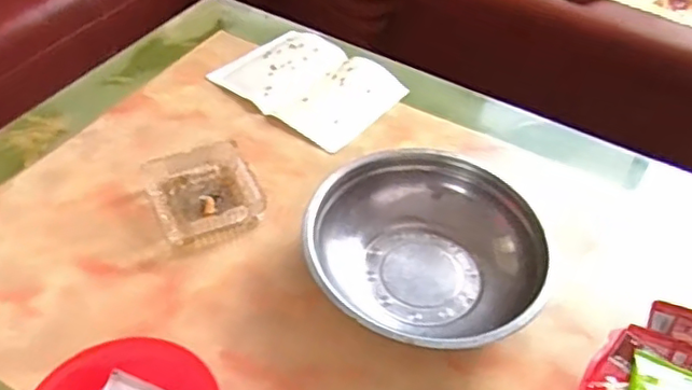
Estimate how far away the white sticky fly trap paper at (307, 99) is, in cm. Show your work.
Edges: (207, 75), (408, 92)
Real span ≈ 29.9 cm
Span in the image = √((408 − 207)² + (92 − 75)²) = 202 px
Focal length ≈ 660 px
Depth = focal length × real span / span in the image = 660 × 29.9 / 202 = 97.7 cm
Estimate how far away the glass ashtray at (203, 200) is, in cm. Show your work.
Edges: (154, 211), (253, 174)
Real span ≈ 12.6 cm
Span in the image = √((253 − 154)² + (211 − 174)²) = 106 px
Depth = focal length × real span / span in the image = 660 × 12.6 / 106 = 78.5 cm
